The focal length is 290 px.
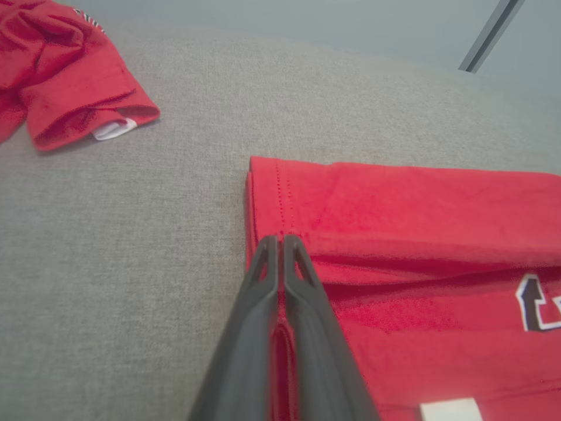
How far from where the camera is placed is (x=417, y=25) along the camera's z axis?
623 mm

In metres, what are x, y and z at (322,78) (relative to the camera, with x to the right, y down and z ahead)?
(0.038, -0.122, 0.263)

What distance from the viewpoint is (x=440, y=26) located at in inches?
24.84

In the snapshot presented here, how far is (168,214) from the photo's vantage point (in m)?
0.144

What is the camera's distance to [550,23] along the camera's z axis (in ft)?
2.086

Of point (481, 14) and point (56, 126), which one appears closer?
point (56, 126)

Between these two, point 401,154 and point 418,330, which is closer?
point 418,330

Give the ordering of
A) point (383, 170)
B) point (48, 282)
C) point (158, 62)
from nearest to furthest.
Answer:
point (48, 282) → point (383, 170) → point (158, 62)

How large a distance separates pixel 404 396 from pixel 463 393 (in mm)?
27

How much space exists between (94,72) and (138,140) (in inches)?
1.95

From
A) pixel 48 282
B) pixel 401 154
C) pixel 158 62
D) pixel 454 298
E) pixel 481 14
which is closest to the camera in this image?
pixel 48 282

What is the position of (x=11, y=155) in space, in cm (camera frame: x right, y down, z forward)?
(-14.3, -2.9, 15.0)

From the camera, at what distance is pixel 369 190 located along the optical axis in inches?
6.26

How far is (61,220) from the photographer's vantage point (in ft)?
0.438

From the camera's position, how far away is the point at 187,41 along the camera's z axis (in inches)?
10.71

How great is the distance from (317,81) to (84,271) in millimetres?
225

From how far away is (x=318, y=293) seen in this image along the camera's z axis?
0.077 m

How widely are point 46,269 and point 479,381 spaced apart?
189mm

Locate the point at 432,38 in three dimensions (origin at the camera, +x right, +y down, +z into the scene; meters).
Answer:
(0.356, -0.402, 0.652)

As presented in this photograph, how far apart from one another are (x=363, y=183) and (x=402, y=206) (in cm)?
2.4

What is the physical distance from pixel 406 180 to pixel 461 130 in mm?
129

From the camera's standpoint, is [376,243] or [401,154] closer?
[376,243]

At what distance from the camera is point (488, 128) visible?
264 mm
